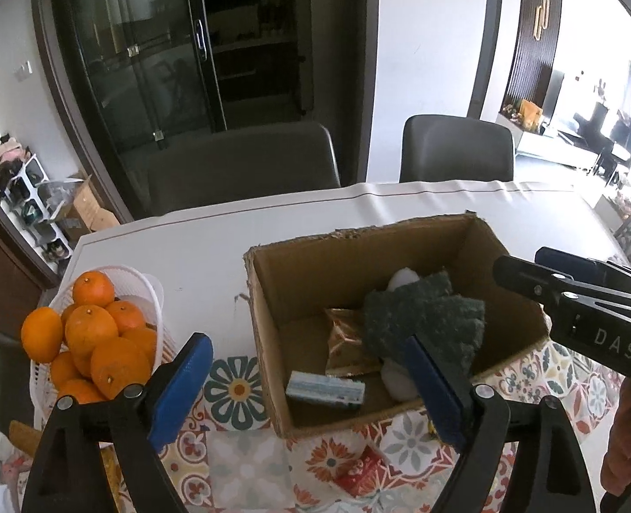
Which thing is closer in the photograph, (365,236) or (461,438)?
(461,438)

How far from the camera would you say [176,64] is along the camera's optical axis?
89.5 centimetres

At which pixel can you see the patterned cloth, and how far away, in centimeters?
(241, 457), 23.2 centimeters

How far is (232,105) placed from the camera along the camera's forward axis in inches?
105.75

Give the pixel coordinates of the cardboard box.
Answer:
(267,316)

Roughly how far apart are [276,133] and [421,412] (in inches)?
19.12

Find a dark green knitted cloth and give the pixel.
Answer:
[425,316]

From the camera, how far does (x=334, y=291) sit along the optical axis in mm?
291

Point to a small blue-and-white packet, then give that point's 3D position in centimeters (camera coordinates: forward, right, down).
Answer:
(325,390), at (22.8, 1.0, 12.4)

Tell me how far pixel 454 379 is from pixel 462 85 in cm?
158.4

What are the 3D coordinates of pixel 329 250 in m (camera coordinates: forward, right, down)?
(0.235, 0.012, -0.005)

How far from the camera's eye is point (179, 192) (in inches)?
18.43

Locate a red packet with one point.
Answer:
[361,474]

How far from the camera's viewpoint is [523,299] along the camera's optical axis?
194 mm

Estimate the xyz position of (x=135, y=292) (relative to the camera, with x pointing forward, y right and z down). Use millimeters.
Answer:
(315, -251, 49)

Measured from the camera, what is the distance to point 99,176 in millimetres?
1117

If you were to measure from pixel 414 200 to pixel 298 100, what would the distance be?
1.216 m

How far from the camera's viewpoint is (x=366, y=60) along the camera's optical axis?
38.16 inches

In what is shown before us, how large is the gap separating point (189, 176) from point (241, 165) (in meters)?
0.104

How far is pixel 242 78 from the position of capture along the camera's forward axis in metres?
2.425

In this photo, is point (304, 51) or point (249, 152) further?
point (304, 51)

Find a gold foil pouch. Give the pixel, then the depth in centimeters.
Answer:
(346, 339), 27.5 centimeters

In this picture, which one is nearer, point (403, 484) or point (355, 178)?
point (403, 484)
